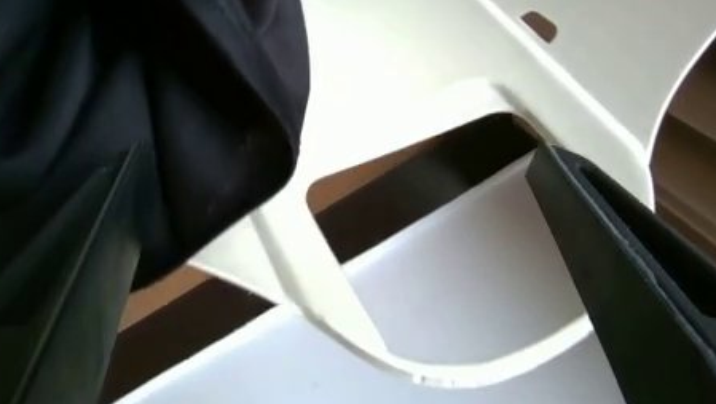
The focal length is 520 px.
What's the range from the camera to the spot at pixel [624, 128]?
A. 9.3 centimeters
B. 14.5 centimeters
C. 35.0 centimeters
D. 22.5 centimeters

D. 22.5 centimeters

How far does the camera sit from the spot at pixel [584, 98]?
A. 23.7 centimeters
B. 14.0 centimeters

A. 23.7 centimeters

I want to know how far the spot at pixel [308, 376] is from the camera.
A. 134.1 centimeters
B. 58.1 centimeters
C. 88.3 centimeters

B. 58.1 centimeters

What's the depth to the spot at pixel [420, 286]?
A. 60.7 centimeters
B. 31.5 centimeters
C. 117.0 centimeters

A. 60.7 centimeters

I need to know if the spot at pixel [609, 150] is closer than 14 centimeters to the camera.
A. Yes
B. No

B. No

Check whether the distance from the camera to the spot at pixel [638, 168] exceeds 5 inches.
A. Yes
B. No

A. Yes

